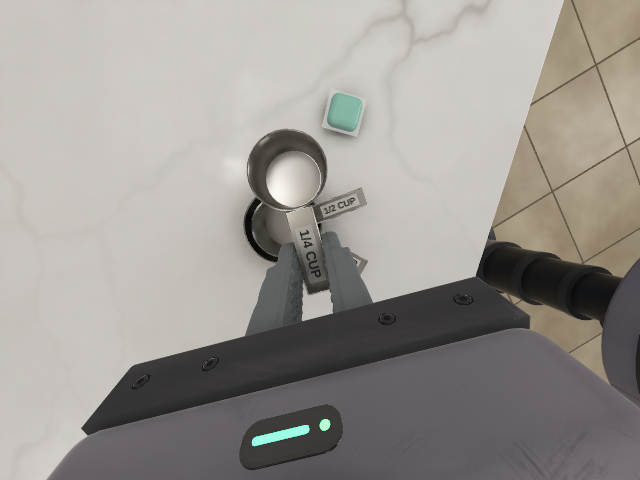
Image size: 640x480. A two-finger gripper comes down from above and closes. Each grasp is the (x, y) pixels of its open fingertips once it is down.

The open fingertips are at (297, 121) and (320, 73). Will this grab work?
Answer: No

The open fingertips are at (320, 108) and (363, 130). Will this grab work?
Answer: Yes

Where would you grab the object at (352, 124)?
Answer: [[317, 105], [369, 125]]

